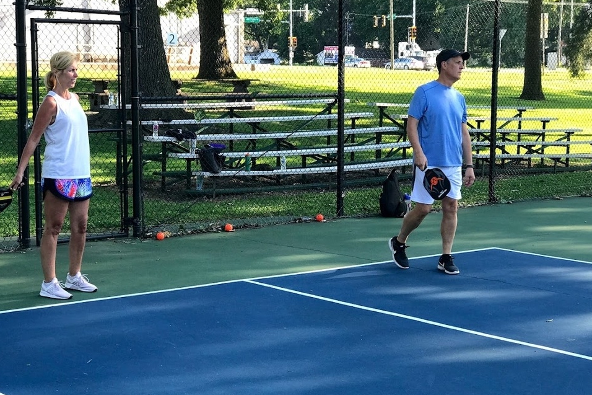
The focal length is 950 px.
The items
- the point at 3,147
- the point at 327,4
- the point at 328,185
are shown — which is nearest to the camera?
the point at 328,185

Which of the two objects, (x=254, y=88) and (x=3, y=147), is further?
(x=254, y=88)

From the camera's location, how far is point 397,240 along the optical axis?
9.27 metres

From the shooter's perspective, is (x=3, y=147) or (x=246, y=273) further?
(x=3, y=147)

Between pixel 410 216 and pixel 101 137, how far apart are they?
1214 cm

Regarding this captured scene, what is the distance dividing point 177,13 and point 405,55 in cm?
2090

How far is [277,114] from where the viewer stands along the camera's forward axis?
23.6 metres

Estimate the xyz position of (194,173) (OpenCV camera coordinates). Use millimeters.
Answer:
(-1438, -343, 13602)

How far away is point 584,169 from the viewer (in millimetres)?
18807

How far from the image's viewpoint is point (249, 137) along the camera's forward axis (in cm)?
1459

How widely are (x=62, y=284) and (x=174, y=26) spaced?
126ft

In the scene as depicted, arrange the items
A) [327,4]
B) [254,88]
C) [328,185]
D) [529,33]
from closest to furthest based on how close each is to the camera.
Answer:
[328,185], [254,88], [529,33], [327,4]

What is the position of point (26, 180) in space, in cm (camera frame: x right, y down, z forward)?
(-251, -16, 897)

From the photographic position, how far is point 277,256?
988 centimetres

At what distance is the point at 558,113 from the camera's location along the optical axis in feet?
96.0

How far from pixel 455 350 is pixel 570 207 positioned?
7.63 m

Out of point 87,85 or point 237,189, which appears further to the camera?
point 87,85

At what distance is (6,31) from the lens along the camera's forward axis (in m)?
44.5

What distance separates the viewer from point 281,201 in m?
13.7

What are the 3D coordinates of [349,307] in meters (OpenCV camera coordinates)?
(0.43, 0.89, 7.72)

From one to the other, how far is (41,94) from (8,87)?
194cm

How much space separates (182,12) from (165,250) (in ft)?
103

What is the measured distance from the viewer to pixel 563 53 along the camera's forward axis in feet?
94.3
